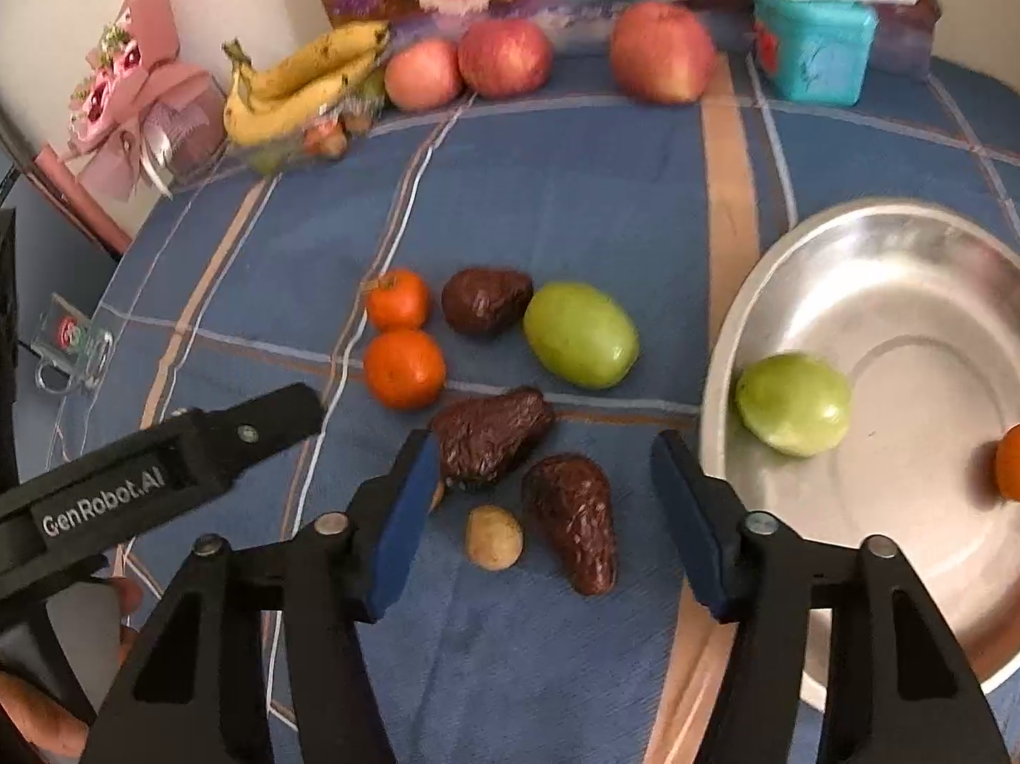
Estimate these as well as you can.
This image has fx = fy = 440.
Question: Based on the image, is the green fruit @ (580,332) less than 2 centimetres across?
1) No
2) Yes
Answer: 1) No

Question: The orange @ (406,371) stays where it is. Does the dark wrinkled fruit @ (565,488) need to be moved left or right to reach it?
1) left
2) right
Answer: 1) left

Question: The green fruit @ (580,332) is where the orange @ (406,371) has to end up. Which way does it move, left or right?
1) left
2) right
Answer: 2) right

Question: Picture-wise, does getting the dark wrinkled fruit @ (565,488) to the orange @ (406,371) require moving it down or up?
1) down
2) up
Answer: 2) up

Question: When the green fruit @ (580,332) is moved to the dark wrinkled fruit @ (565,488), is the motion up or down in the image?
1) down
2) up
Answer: 1) down

